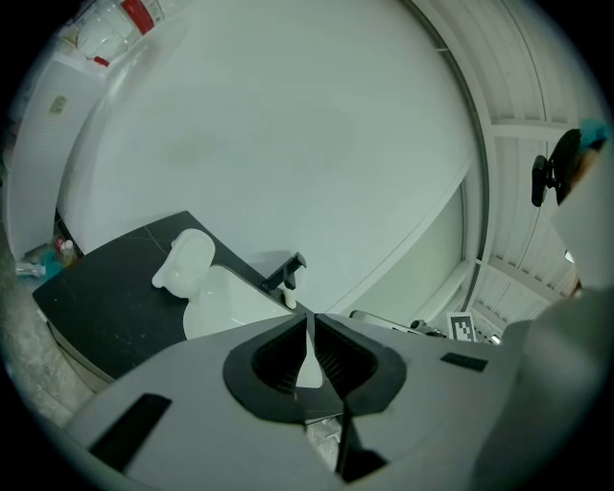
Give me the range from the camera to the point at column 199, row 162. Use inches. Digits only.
13.9
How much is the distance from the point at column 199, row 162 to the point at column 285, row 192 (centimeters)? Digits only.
29.8
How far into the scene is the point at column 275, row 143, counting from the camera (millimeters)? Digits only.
398
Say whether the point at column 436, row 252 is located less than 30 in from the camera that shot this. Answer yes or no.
no
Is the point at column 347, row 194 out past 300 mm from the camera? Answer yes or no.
yes
